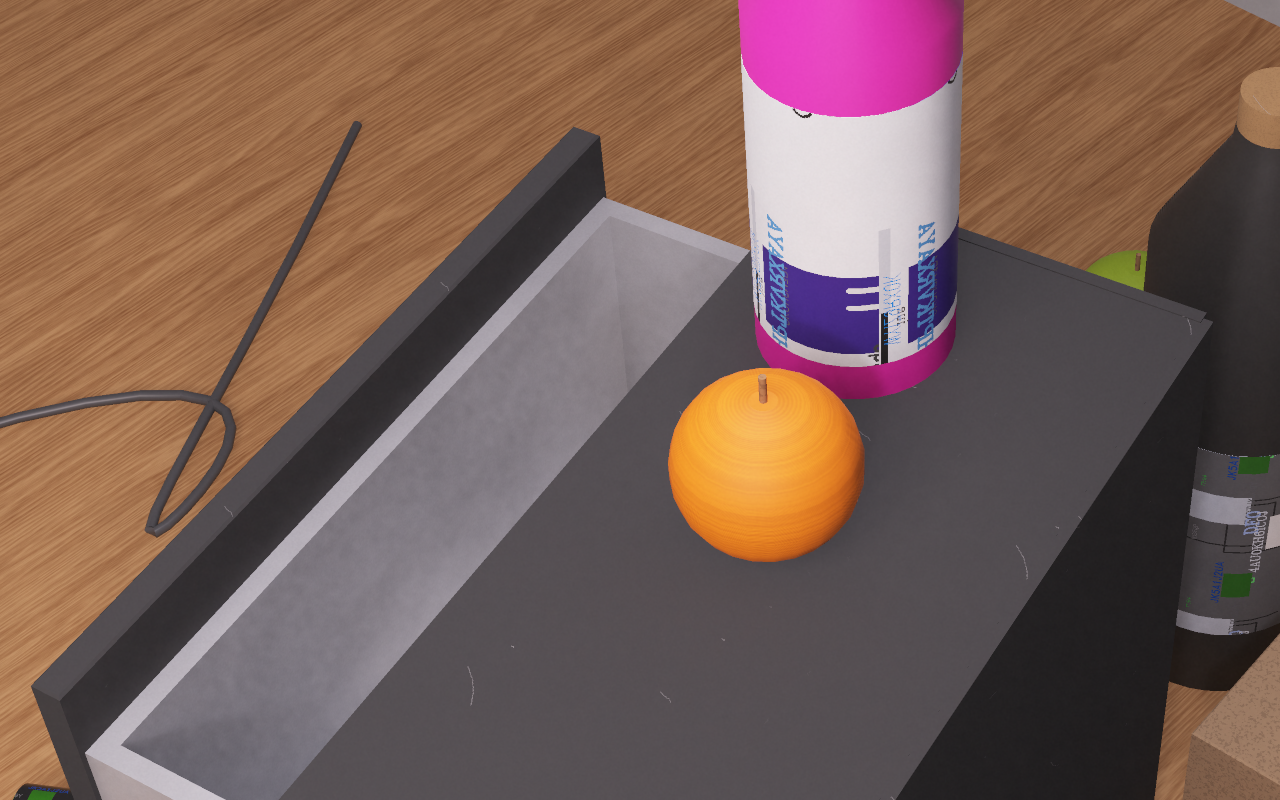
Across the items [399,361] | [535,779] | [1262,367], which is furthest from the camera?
[1262,367]

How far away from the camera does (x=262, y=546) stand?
85.3cm

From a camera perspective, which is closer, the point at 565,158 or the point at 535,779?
the point at 535,779

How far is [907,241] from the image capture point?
0.794 m

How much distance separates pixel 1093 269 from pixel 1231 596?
232mm

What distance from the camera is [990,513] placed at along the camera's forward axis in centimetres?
80.0

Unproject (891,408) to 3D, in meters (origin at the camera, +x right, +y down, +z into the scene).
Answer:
(0.082, 0.003, 0.835)

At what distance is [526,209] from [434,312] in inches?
2.34

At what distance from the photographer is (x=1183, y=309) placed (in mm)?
857

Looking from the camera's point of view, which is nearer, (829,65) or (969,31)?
(829,65)

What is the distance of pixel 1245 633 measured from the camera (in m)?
1.130

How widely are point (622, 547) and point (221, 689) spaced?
150mm

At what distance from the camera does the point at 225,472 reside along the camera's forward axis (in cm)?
130.1

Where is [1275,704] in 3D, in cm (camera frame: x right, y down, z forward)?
(26.4, 12.7, 105.8)

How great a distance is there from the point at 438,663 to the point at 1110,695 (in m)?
0.270

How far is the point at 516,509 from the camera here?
986 millimetres

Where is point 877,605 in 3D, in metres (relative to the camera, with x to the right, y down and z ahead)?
(0.072, 0.063, 0.776)

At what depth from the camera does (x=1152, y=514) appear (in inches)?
34.35

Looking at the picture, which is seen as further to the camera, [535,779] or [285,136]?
[285,136]

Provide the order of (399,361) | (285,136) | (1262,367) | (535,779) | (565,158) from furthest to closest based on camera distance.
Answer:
(285,136)
(1262,367)
(565,158)
(399,361)
(535,779)

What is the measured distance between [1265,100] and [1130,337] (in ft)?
0.545

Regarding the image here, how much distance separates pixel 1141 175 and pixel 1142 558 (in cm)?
57.0

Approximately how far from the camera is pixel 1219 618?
44.22 inches
